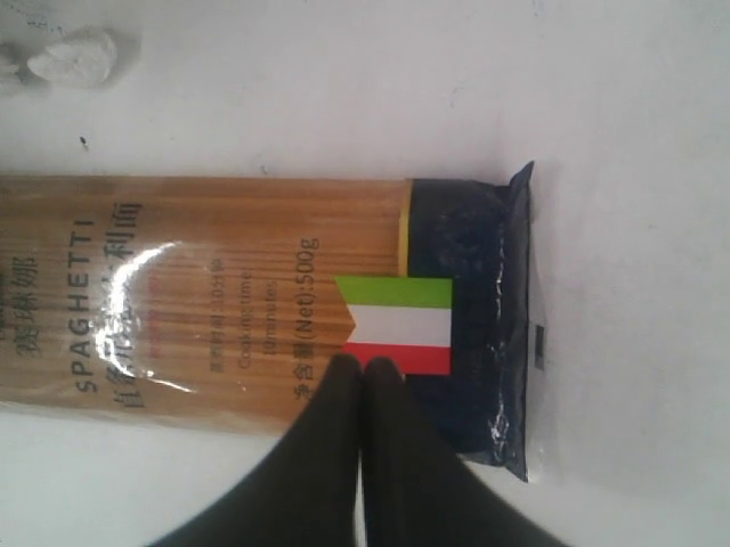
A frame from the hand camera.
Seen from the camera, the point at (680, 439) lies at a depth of 7.1 inches.
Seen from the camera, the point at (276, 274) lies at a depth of 6.8 inches.
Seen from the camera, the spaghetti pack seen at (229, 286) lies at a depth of 6.9 inches.
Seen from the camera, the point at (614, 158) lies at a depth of 7.0 inches.
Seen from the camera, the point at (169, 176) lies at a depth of 7.9 inches.
